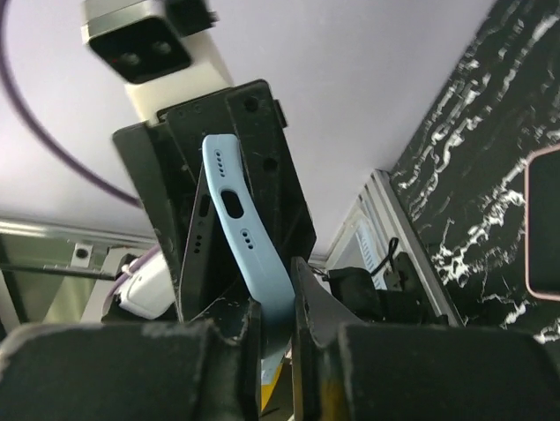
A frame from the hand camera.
In this picture, how far from the camera is the surface at (140, 160)?
[a] 18.6 cm [b] 8.8 cm

[a] 18.6 cm

In this picture, how far from the camera is the surface at (415, 23)?
[a] 52.4 cm [b] 113.1 cm

[a] 52.4 cm

In this picture, how far from the camera is the surface at (329, 228)?
[a] 176.1 cm [b] 83.3 cm [c] 372.3 cm [d] 39.4 cm

[b] 83.3 cm

In this picture, how far from the camera is the surface at (290, 330)?
[a] 9.7 cm [b] 2.1 cm [c] 1.0 cm [d] 4.5 cm

[a] 9.7 cm

In this picture, how far from the camera is the surface at (6, 99)?
[a] 31.7 cm [b] 17.4 cm [c] 57.6 cm

[c] 57.6 cm

In this picture, how far from the camera is the surface at (331, 142)?
[a] 190.1 cm [b] 66.8 cm [c] 39.6 cm [d] 112.7 cm

[b] 66.8 cm

I want to know how far the surface at (168, 109) is from the camera.
[a] 83.4 cm [b] 19.4 cm [c] 40.2 cm [d] 9.3 cm

[b] 19.4 cm

